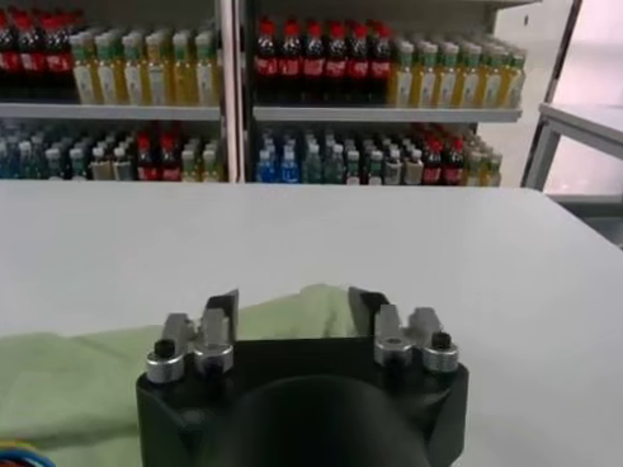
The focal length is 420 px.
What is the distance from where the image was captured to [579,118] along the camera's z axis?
42.26 inches

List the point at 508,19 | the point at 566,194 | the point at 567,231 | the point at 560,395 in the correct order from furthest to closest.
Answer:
the point at 566,194 > the point at 508,19 > the point at 567,231 > the point at 560,395

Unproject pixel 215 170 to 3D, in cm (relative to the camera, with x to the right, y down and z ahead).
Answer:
(-32.1, -20.8, 139.6)

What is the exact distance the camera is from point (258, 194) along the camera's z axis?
1.822 feet

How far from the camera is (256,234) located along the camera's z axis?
0.465 meters

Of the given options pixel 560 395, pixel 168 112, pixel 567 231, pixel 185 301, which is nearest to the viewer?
pixel 560 395

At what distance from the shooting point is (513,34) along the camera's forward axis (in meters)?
1.475

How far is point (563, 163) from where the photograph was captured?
86.52 inches

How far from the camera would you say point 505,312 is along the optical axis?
1.197ft

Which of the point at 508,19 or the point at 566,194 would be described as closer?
the point at 508,19

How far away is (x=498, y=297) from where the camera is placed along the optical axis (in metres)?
0.385

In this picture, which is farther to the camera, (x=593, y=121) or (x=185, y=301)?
(x=593, y=121)

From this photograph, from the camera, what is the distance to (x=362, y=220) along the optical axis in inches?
19.93

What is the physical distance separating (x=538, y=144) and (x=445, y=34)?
551 millimetres

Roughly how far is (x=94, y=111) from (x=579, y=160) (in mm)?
2247

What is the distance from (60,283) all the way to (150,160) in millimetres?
1084

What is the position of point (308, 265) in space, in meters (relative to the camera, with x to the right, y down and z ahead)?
(-0.003, 0.032, 0.413)

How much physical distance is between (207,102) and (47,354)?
1137mm

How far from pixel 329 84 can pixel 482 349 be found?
115.8 cm

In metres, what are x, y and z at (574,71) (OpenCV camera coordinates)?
(1.218, -0.749, 1.968)

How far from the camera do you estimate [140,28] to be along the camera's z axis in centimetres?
145.9

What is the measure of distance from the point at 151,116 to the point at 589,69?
1.949 meters

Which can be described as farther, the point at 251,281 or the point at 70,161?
the point at 70,161
